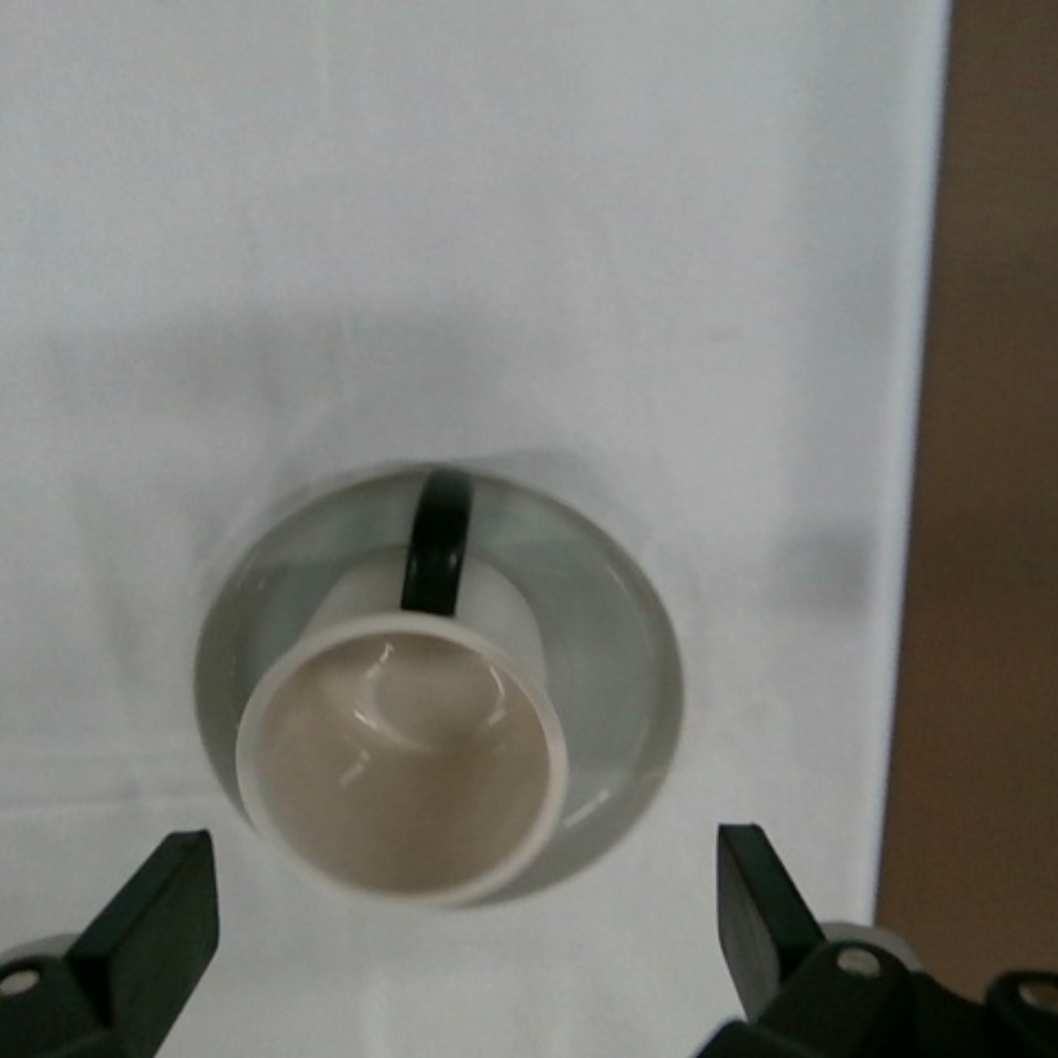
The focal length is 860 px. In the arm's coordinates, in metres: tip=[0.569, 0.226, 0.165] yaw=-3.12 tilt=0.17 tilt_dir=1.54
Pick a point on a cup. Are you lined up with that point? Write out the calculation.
Cup: pixel (402, 748)
Where the gripper would land: (493, 574)
Gap right in the picture ≈ -0.038 m
Gap up in the picture ≈ -0.072 m
Picture right, in the arm's axes = (cos(yaw), sin(yaw)) = (cos(-3.12), sin(-3.12)) = (-1.000, -0.022)
Picture up, in the arm's axes = (-sin(yaw), cos(yaw)) = (0.022, -1.000)
Move = gap right * picture right + gap up * picture up = -0.038 * (-1.000, -0.022) + (-0.072) * (0.022, -1.000) = (0.036, 0.073) m
Goal = tip + move = (0.569, 0.226) + (0.036, 0.073) = (0.605, 0.299) m
Distance to move = sqrt(0.036^2 + 0.073^2) = 0.081 m
Lined up (within 0.02 m)? 0.081 >= 0.02, so no
